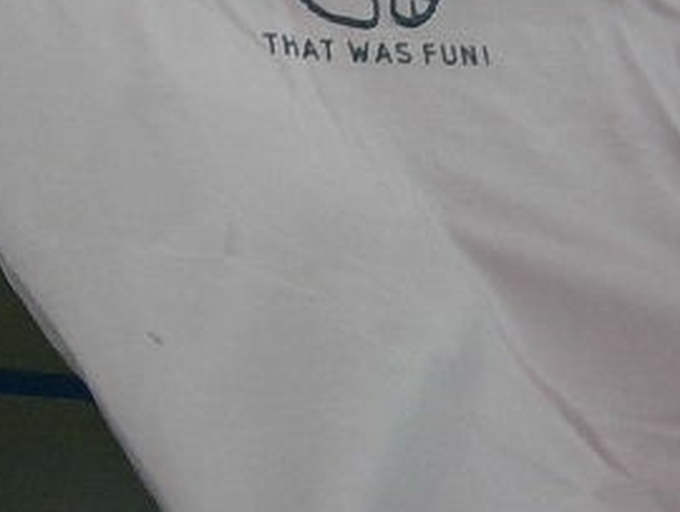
Q1. Give me the range from the camera to the spot at 225,34. (in centimeters) No need to be exact. Number only.
A1. 44

Q2. Guess how far the spot at 653,283 is from the lens. (in centimeters) No need to be exact. Number only.
A2. 52

Q3. Has the spot at 368,21 got more than 20 cm of space between it and the camera?
A3. yes

